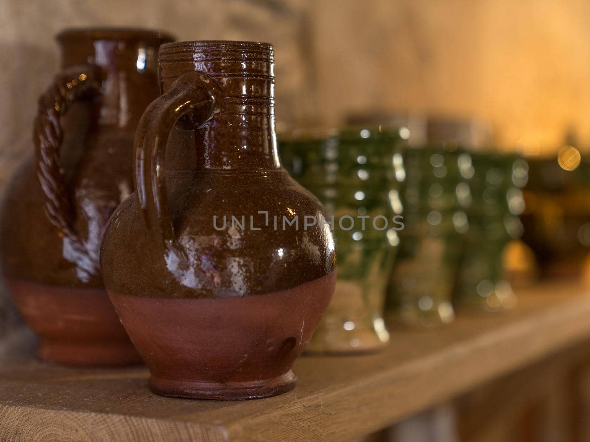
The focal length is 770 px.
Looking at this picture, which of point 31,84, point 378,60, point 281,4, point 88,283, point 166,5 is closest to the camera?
point 88,283

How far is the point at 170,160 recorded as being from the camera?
1.63ft

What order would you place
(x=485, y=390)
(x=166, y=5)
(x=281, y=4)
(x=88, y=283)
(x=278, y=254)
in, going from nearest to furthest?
1. (x=278, y=254)
2. (x=88, y=283)
3. (x=166, y=5)
4. (x=281, y=4)
5. (x=485, y=390)

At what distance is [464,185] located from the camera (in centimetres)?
86

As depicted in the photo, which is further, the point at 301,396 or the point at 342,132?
the point at 342,132

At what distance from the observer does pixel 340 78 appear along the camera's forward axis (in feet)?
3.50

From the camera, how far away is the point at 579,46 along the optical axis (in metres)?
1.86

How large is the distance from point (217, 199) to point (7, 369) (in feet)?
0.85

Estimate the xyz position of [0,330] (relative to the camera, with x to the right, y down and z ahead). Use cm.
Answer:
(-25, 9, 67)

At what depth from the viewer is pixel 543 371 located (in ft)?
4.65

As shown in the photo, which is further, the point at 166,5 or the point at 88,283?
the point at 166,5

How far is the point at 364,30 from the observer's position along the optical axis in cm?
112

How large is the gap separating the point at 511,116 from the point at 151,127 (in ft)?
3.97

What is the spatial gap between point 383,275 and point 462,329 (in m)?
0.15

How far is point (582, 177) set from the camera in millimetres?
1162

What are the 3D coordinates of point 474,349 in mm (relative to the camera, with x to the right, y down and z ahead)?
(171, 122, 732)

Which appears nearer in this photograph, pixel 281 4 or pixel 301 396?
pixel 301 396

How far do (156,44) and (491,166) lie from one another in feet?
1.53

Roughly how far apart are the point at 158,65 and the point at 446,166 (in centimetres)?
39

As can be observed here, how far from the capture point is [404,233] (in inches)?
30.9

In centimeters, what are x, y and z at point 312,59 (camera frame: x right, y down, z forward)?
(2, -21, 102)

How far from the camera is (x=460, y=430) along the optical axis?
1245mm

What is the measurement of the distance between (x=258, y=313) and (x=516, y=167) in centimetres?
58
